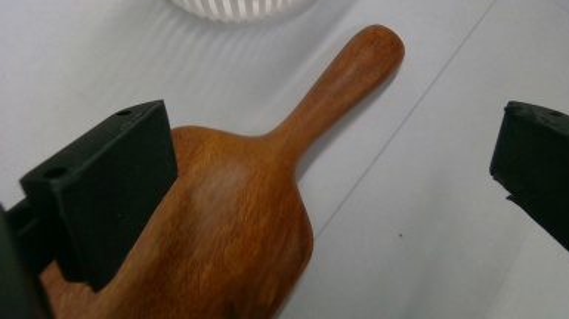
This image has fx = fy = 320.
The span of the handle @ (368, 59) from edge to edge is 0.9 inches.
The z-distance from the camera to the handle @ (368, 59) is 6.6 inches.
